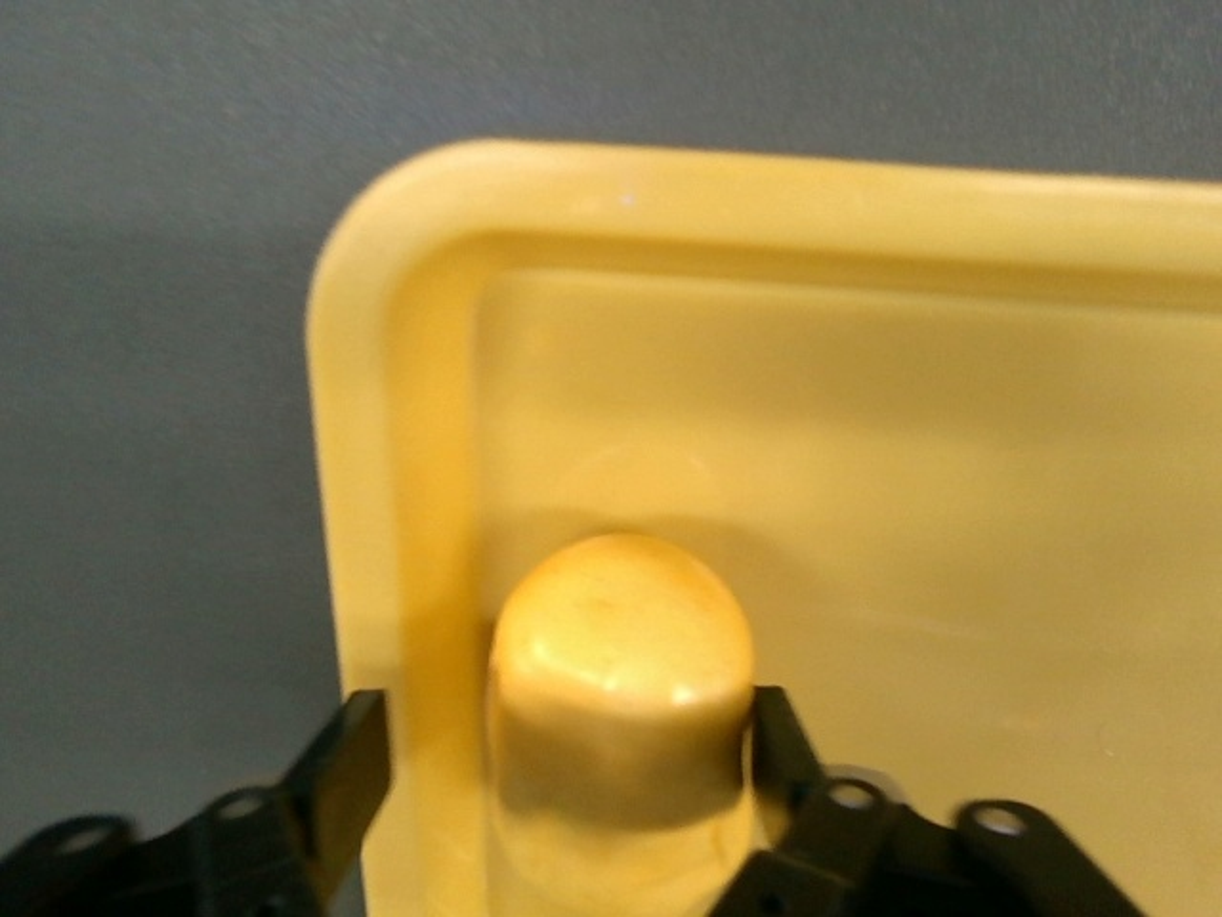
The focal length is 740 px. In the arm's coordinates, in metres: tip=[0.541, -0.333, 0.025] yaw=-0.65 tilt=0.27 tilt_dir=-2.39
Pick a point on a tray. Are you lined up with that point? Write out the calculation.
Tray: pixel (913, 396)
Where the gripper would land: (570, 746)
Offset right in the image ≈ 0.074 m
Offset up in the image ≈ 0.074 m
Image right, in the arm's axes = (cos(yaw), sin(yaw)) = (cos(-0.65), sin(-0.65)) = (0.796, -0.605)
Image up, in the arm's axes = (-sin(yaw), cos(yaw)) = (0.605, 0.796)
Move = offset right · image right + offset up · image up = 0.074 · (0.796, -0.605) + 0.074 · (0.605, 0.796) = (0.104, 0.014) m
Target = tip + move = (0.541, -0.333) + (0.104, 0.014) = (0.645, -0.319) m
Length of the move = √(0.104² + 0.014²) = 0.105 m
Lined up (within 0.02 m)? 0.105 ≥ 0.02, so no
